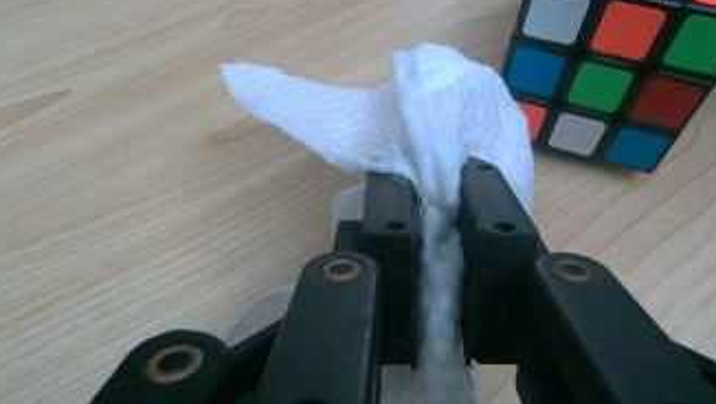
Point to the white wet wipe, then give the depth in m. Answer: (414, 119), 0.10m
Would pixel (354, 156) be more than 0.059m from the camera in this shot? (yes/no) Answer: Yes
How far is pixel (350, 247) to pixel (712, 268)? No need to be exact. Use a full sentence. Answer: From pixel (350, 247) to pixel (712, 268) it is 0.12m.
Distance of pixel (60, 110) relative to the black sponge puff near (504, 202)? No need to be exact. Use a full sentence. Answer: I can't see the black sponge puff here.
